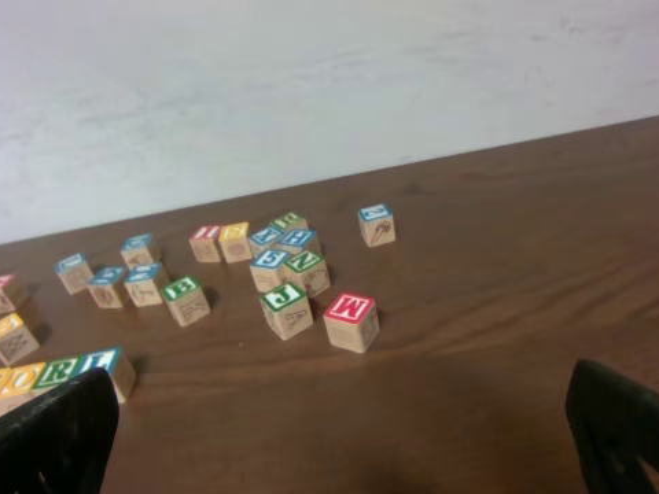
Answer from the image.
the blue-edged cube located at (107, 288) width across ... 0.034 m
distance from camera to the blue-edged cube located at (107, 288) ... 0.430 m
